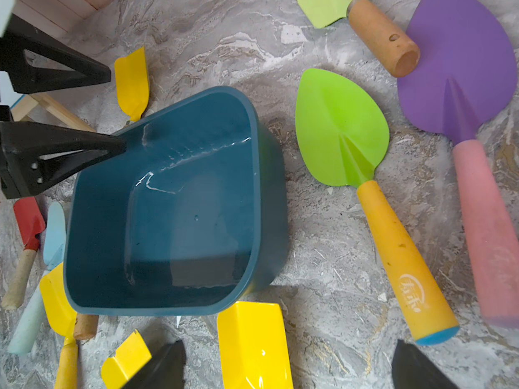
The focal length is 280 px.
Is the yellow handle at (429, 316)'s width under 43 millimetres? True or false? true
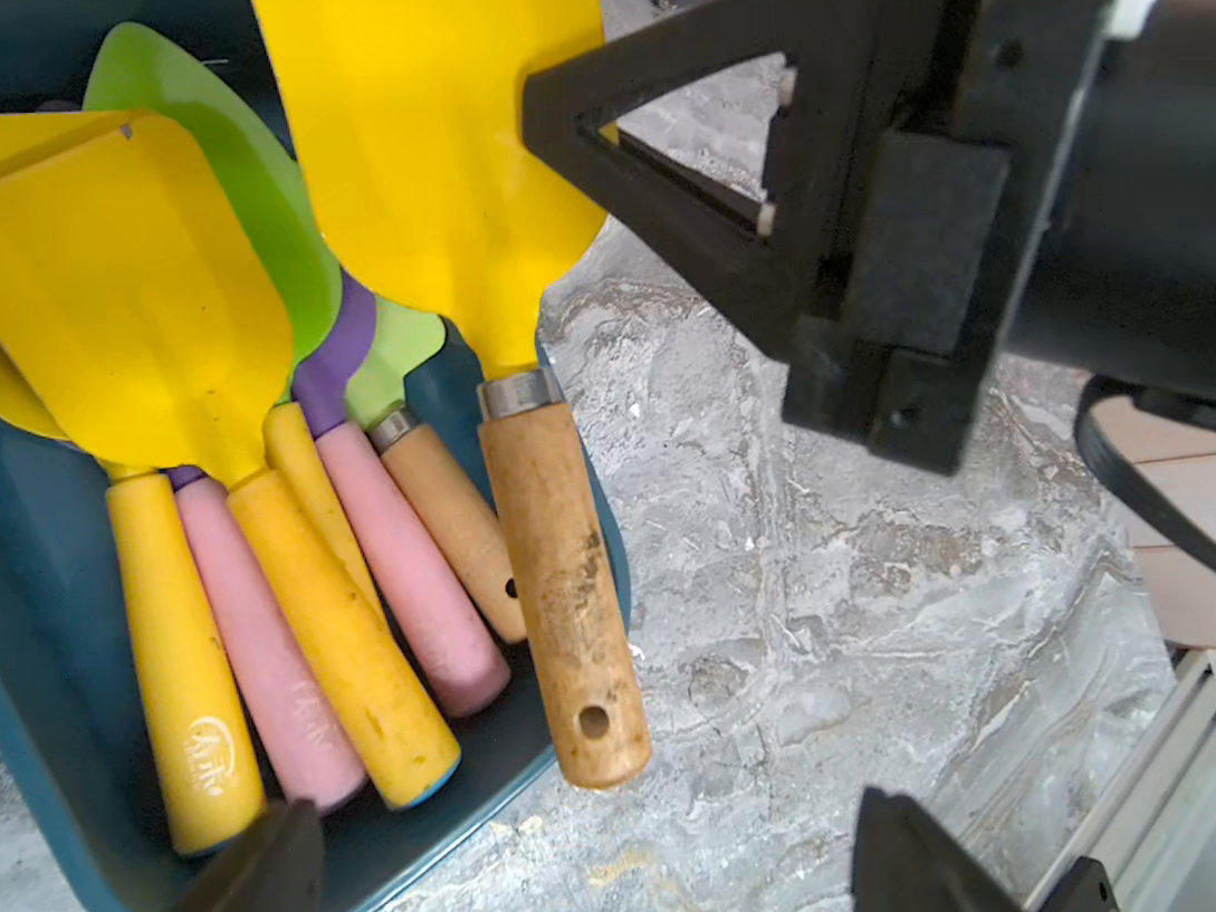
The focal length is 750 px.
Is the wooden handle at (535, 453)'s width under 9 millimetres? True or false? false
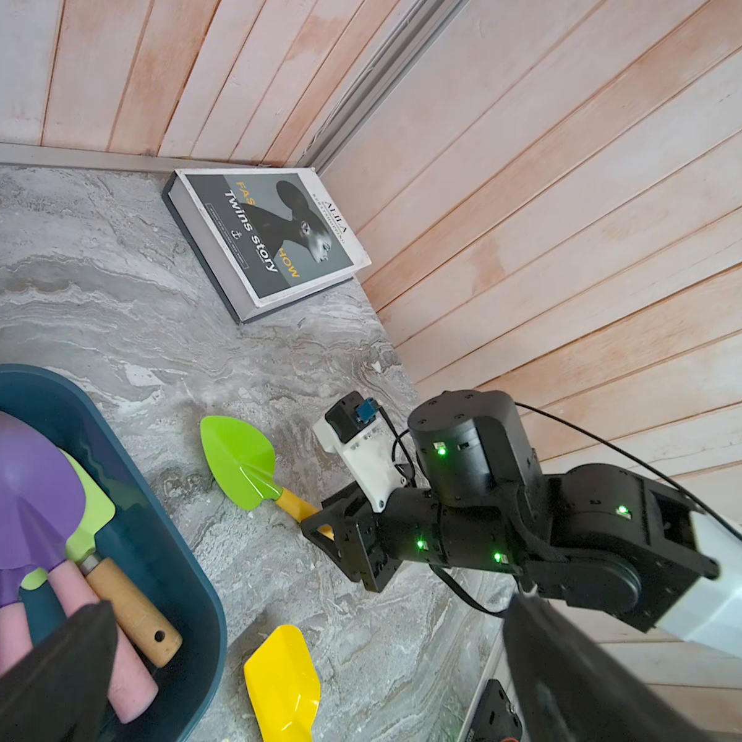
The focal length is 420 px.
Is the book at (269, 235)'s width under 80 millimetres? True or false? false
